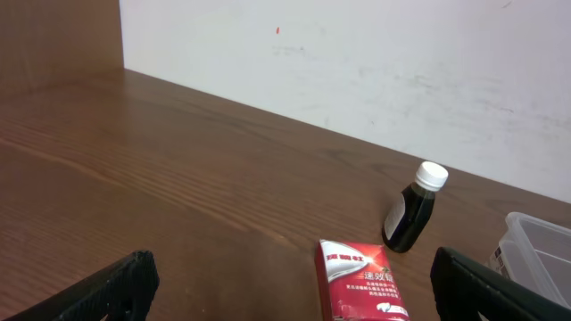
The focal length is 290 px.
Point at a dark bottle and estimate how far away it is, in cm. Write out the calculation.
Pixel: (411, 210)
Edge pixels: (389, 247), (440, 165)
Size in pixels = sqrt((440 - 389)^2 + (247 - 165)^2) = 97 px
Physical size: about 11.5 cm
Distance from the camera = focal length * physical size / size in pixels = 290 * 11.5 / 97 = 34.4 cm
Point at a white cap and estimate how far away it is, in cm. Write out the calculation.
Pixel: (431, 173)
Edge pixels: (418, 169), (444, 182)
Size in pixels = sqrt((444 - 418)^2 + (182 - 169)^2) = 29 px
Physical size: about 2.9 cm
Distance from the camera = focal length * physical size / size in pixels = 290 * 2.9 / 29 = 29.0 cm
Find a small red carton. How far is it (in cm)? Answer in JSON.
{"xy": [359, 293], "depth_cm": 24.7}
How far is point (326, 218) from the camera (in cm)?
38.0
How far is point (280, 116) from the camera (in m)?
0.629
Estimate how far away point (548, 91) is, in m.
0.477
